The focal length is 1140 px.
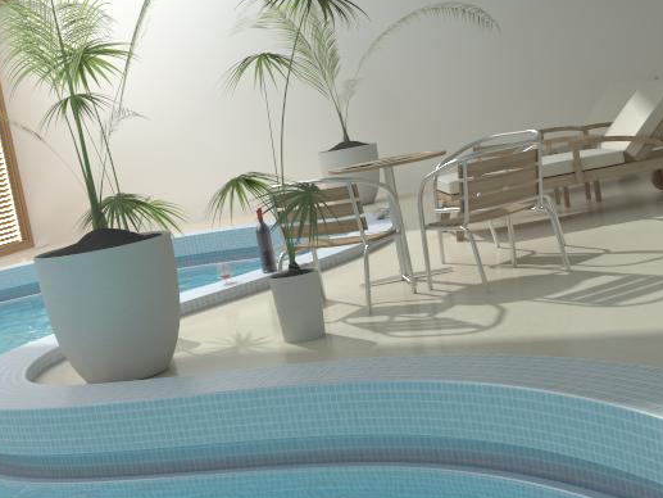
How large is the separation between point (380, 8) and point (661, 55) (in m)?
3.12

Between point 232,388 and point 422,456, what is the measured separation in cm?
78

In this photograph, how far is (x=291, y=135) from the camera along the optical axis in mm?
13736

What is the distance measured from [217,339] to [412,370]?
1964 mm

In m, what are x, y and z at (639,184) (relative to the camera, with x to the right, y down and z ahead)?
(2.58, -0.54, 9.79)

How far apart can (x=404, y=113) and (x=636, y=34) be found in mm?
2653

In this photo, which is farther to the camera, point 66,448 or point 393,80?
point 393,80

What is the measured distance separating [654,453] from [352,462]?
136cm

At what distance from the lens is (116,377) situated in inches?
204

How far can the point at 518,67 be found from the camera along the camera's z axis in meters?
12.8

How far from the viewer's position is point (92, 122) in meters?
14.5

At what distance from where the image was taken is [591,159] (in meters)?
8.16

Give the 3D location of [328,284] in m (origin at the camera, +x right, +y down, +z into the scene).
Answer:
(-0.02, 0.22, 7.21)

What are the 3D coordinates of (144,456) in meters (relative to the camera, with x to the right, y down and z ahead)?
(-0.77, 0.85, 4.63)

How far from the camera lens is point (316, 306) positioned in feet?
18.1

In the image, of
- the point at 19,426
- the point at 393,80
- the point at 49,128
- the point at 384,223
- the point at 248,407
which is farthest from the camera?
the point at 49,128

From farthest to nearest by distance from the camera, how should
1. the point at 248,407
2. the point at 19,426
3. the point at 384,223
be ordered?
the point at 384,223 → the point at 19,426 → the point at 248,407

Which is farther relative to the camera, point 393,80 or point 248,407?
point 393,80

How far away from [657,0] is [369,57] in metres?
3.16

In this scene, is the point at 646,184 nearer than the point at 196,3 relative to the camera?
Yes

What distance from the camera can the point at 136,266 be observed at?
5084 mm

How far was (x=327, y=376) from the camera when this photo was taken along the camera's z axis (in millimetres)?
4332

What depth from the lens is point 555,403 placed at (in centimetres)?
361
